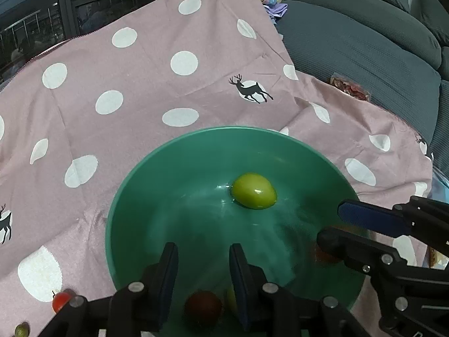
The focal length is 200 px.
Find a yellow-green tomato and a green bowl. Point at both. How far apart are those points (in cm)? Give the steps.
Yellow-green tomato: at (251, 190), depth ≈ 21.0 cm
Green bowl: at (174, 197), depth ≈ 21.9 cm
Difference across the image ≈ 8.3 cm
Depth difference = 21.9 - 21.0 = 0.9 cm
Total distance = √(difference across the image² + depth difference²) = √(8.3² + 0.9²) = 8.3 cm
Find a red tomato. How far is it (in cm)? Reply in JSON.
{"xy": [62, 297], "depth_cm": 15.1}
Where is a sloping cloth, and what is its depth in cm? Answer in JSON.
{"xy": [37, 164], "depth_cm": 30.9}
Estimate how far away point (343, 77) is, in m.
0.39
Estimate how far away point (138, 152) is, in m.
0.30
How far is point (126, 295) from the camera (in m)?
0.07
